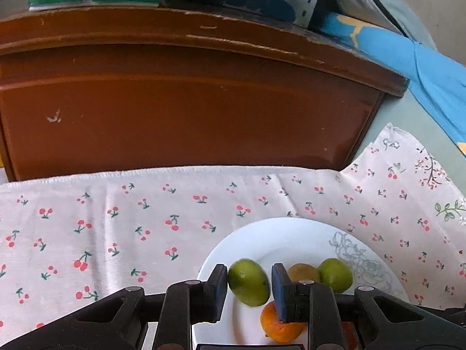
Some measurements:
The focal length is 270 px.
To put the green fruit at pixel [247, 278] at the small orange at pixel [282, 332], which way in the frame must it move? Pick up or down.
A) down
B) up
A
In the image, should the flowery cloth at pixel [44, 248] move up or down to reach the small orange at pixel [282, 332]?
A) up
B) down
B
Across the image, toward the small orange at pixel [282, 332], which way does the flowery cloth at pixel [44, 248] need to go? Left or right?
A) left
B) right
B
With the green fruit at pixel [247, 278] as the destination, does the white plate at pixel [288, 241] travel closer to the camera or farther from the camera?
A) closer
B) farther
A
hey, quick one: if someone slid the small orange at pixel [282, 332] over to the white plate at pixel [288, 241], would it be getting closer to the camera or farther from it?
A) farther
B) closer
A
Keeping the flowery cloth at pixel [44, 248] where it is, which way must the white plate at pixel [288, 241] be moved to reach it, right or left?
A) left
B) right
A
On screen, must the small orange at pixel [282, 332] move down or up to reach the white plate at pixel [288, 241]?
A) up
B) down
A
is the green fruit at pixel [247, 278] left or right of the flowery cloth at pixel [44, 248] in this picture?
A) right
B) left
A
